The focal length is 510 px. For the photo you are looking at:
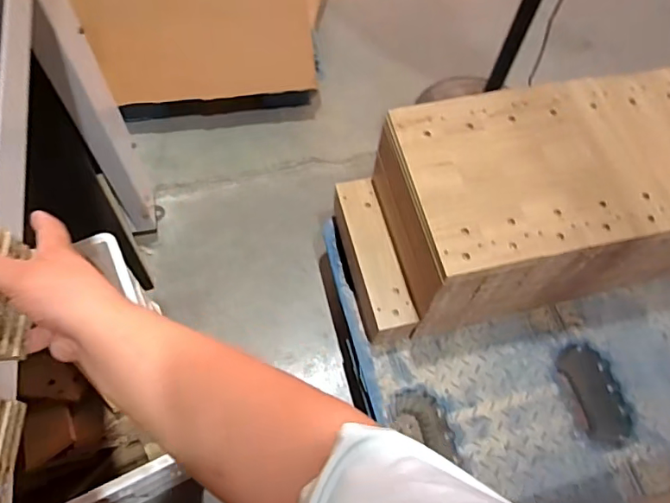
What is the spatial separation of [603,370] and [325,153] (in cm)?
97.5

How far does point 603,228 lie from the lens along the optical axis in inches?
36.13

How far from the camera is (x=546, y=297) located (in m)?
1.143

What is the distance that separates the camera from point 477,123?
1.013 meters

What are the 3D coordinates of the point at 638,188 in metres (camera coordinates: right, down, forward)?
(0.572, -0.118, 0.961)

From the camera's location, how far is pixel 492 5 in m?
1.728

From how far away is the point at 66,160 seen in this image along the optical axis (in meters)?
1.025

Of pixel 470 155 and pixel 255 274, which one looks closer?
pixel 470 155

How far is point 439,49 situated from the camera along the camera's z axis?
183.0 centimetres

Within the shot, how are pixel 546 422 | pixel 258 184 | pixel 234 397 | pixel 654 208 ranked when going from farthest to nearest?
pixel 258 184, pixel 546 422, pixel 654 208, pixel 234 397

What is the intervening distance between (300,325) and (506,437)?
578 millimetres

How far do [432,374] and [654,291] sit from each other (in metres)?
0.589

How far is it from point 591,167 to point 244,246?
0.886 metres

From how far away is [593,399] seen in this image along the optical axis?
1248 mm

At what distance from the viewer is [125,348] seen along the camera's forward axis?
335mm

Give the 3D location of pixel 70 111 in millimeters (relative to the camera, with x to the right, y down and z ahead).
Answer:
(-500, -265, 963)

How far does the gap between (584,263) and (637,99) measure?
358 mm

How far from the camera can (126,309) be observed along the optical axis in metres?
0.348

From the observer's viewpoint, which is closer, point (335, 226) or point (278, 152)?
point (335, 226)

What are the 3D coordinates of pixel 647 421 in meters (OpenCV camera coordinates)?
(0.707, 0.383, 1.152)

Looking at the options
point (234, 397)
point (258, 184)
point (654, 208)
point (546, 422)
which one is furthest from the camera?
point (258, 184)

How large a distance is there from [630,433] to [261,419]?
44.57 inches

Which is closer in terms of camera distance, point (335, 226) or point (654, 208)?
point (654, 208)
